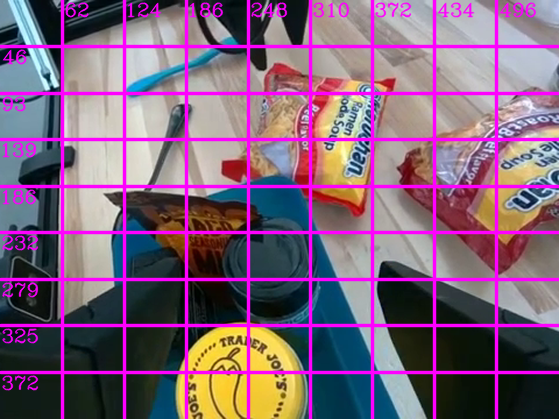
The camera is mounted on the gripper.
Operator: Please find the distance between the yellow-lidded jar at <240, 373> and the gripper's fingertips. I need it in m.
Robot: My estimate: 0.054 metres.
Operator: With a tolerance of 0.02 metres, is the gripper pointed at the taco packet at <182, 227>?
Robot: no
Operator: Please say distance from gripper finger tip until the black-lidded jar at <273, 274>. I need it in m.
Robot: Close to 0.059 metres.
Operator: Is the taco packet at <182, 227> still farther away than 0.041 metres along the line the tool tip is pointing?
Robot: yes
